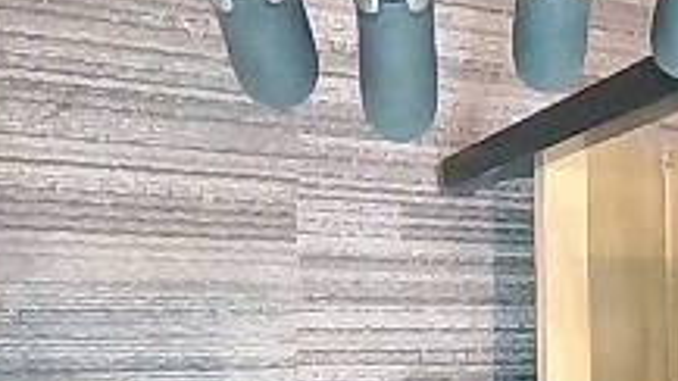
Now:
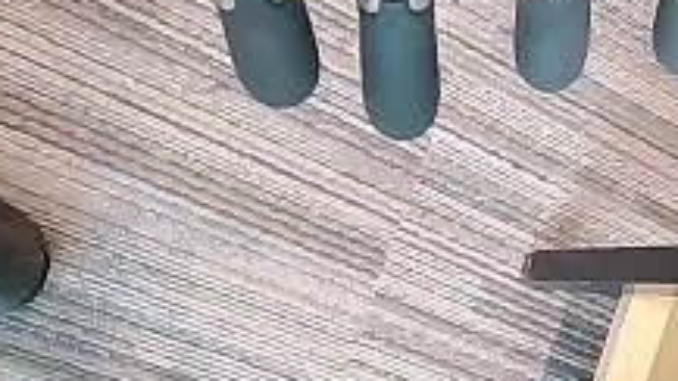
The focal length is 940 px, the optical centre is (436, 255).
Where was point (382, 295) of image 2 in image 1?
[307, 256]
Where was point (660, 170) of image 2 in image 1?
hidden
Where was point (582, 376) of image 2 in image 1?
[530, 263]
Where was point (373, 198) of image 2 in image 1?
[261, 165]
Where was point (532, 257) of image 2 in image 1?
[442, 167]
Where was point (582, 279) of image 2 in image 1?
[493, 169]
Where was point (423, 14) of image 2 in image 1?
on the gripper
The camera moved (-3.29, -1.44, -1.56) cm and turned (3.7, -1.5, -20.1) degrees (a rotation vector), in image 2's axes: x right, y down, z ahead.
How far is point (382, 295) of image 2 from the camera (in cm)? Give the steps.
Match in image 1: (307, 256)
Lens distortion: small
Corrected for the turn = (307, 256) rotated by (-3.7, 1.5, 20.1) degrees = (328, 275)
Shift in x = 328 - 382 = -54 px
Pixels from centre = 328 - 436 = -108 px
Depth = (focal length * move right - pixels from centre * move ahead) / shift = (940 * (-3.29) - (-108) * (-1.56)) / (-54) = (-3092.6 - 168.48) / (-54) = -3261.08 / (-54) = 60.4 cm
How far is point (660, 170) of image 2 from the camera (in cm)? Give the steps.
Match in image 1: hidden, so can't triangulate
Depth: about 69.3 cm
